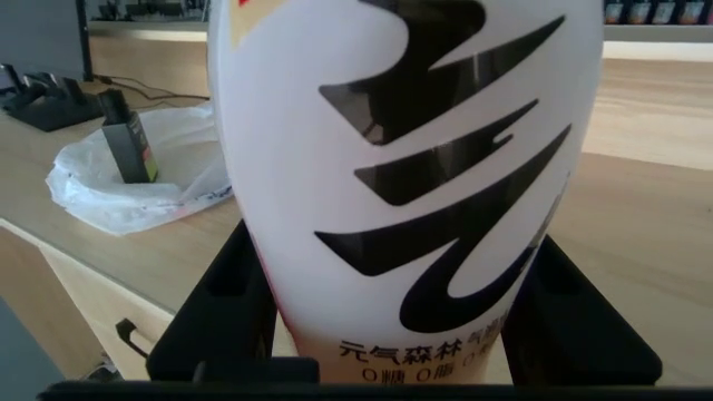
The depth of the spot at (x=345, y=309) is 7 cm.
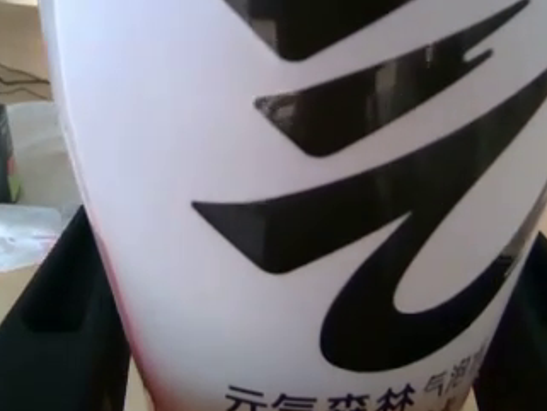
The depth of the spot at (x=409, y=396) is 8 cm.
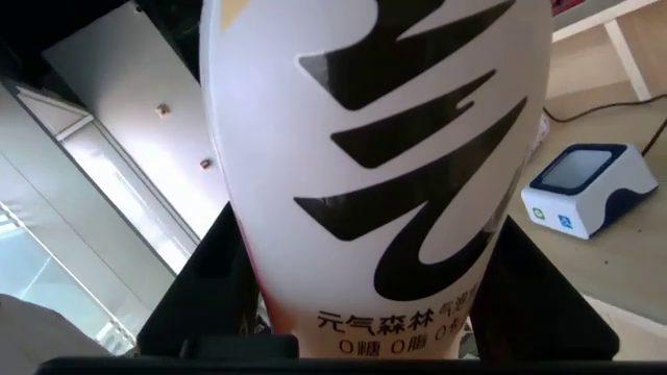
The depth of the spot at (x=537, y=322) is 7 cm.
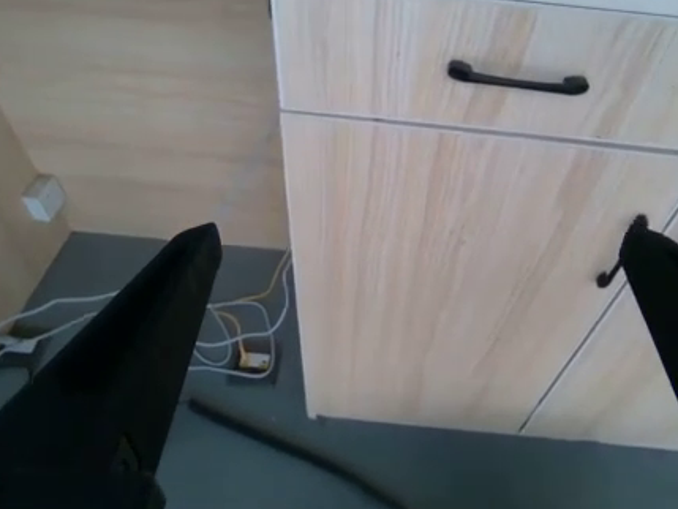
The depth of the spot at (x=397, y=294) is 76 cm.
